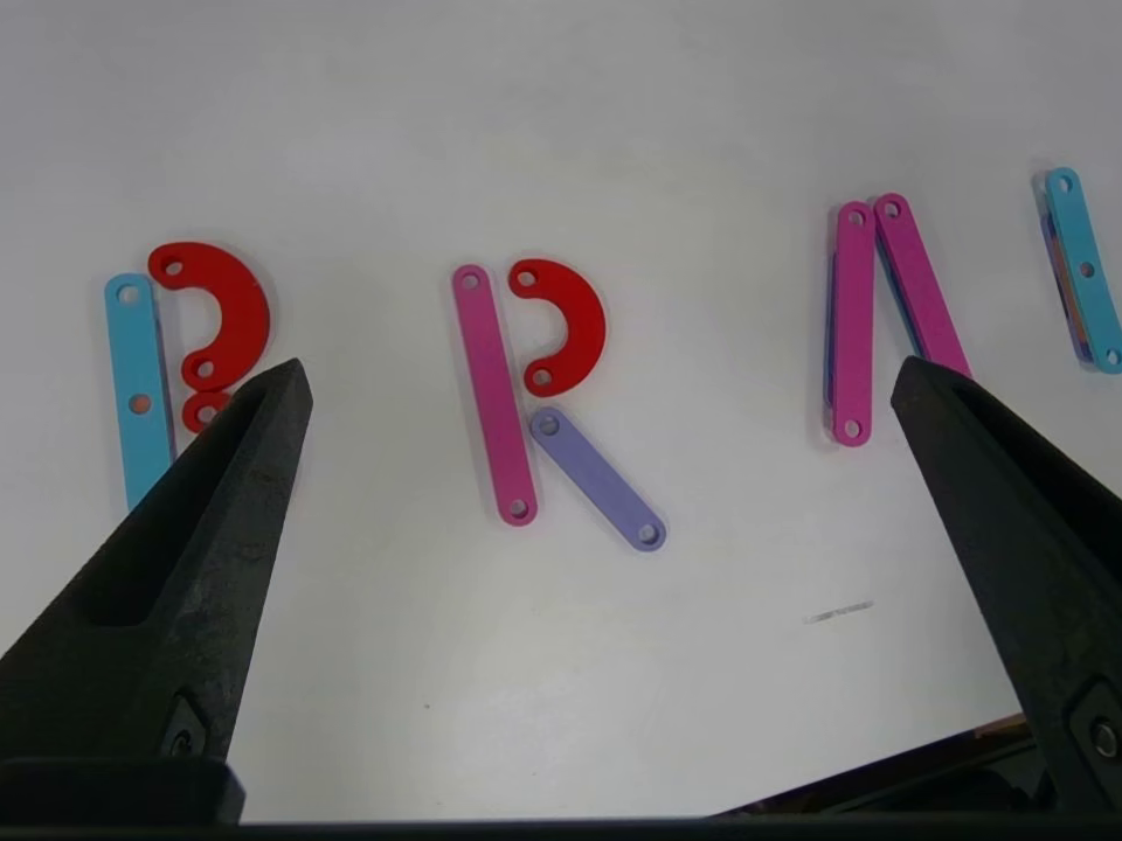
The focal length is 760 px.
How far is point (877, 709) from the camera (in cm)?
37.2
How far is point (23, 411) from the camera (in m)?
0.34
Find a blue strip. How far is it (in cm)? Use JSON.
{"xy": [145, 430], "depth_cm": 33.2}
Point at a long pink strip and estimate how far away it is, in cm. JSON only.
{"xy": [857, 220], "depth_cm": 39.9}
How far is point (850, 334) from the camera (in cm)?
38.7
